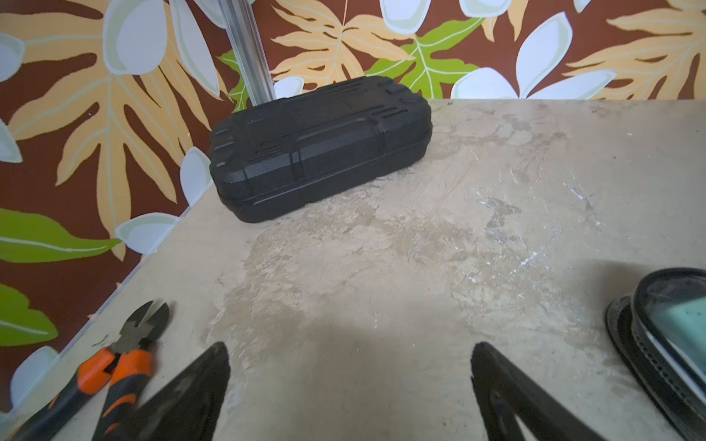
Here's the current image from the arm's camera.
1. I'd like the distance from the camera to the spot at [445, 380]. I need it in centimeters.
16.4 centimeters
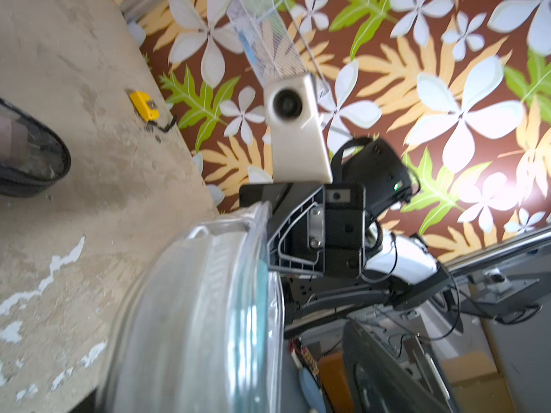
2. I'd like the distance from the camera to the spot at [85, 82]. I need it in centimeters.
35.6 centimeters
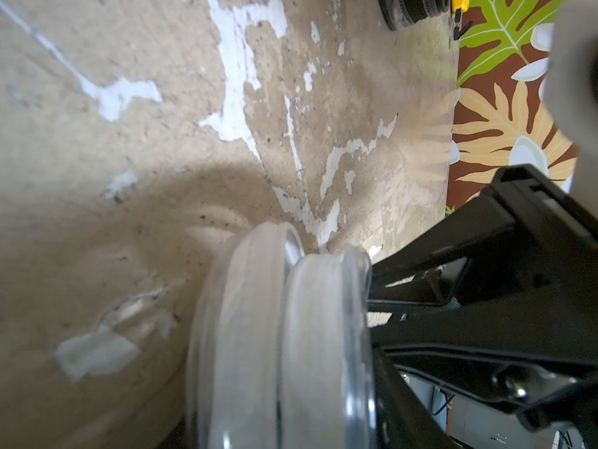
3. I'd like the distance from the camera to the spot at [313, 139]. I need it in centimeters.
12.6 centimeters
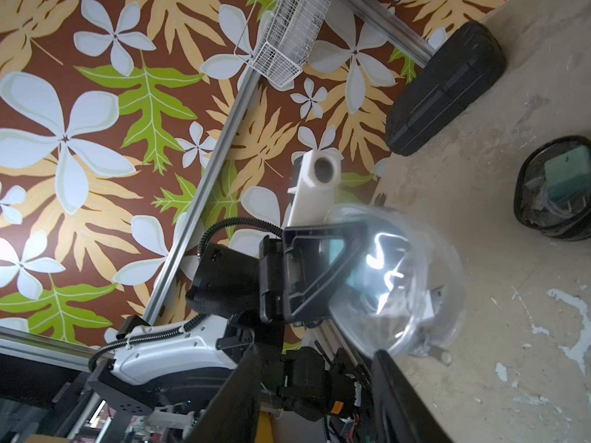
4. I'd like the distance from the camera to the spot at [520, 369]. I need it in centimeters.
25.9 centimeters
